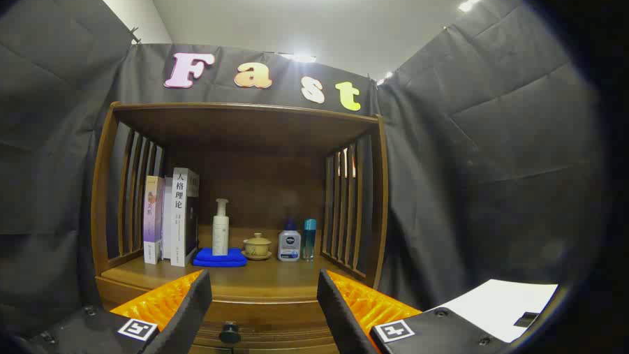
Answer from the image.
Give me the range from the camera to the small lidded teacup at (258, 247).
0.571 metres
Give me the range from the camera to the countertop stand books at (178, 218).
0.436 metres
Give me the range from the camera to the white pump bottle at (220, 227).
0.544 metres
